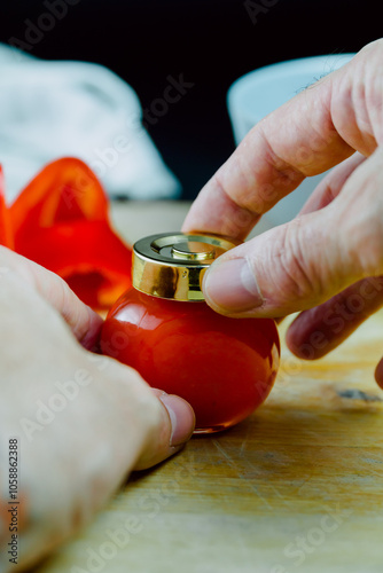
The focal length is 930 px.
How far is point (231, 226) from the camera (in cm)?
41.3
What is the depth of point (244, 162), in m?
0.395
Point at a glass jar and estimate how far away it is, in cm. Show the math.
Pixel: (190, 334)
Edge pixels: (133, 246), (245, 416)
Size in the image = sqrt((245 - 133)^2 + (416 - 246)^2) = 204 px
Real size: about 7.0 cm
Distance from the camera = focal length * real size / size in the image = 930 * 7.0 / 204 = 31.9 cm
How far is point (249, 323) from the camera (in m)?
0.322
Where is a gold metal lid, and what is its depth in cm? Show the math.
Pixel: (176, 264)
Edge pixels: (132, 276), (239, 243)
Size in the image = sqrt((239 - 132)^2 + (276 - 243)^2) = 112 px
Real size: about 3.9 cm
Distance from the camera = focal length * real size / size in the image = 930 * 3.9 / 112 = 32.4 cm
